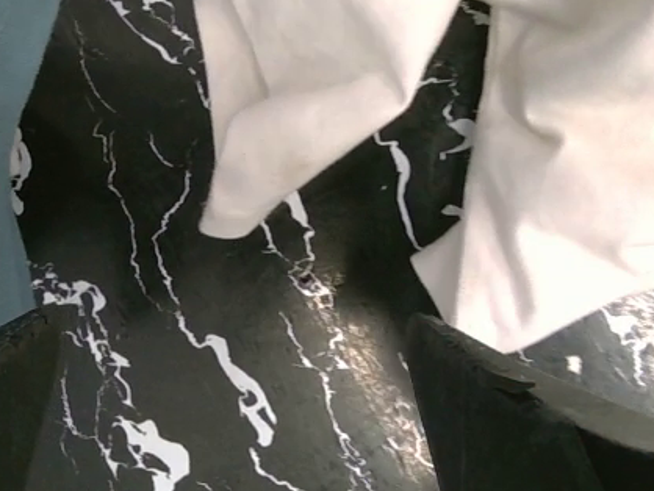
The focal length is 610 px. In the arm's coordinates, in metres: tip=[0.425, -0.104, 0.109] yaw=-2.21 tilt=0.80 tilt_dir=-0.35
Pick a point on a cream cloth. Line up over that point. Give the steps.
Cream cloth: at (603, 186)
Where the gripper would land: (305, 275)
Error right in the image: about 0.090 m
Error up in the image: about 0.036 m
Image right, in the arm's axes = (cos(yaw), sin(yaw)) = (cos(-2.21), sin(-2.21)) = (-0.597, -0.803)
Image up, in the arm's axes = (-sin(yaw), cos(yaw)) = (0.803, -0.597)
Move = error right * image right + error up * image up = 0.090 * (-0.597, -0.803) + 0.036 * (0.803, -0.597) = (-0.025, -0.094) m
Target = tip + move = (0.425, -0.104) + (-0.025, -0.094) = (0.400, -0.198) m
Distance to move = sqrt((-0.025)^2 + (-0.094)^2) = 0.097 m
Lined up before moving (within 0.02 m)? 0.097 >= 0.02, so no
